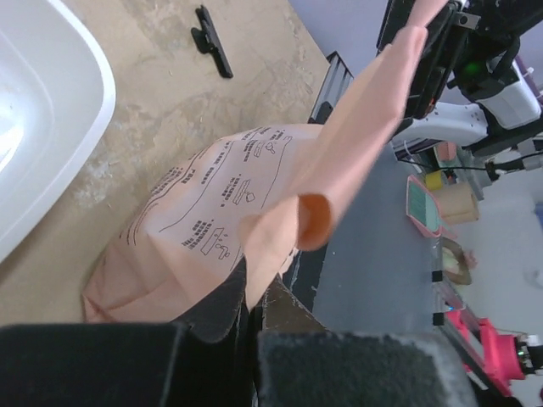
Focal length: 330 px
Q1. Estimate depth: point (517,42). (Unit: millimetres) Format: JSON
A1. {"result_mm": 344}

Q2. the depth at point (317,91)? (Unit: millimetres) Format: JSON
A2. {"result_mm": 647}

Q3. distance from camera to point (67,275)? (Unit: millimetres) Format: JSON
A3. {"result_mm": 249}

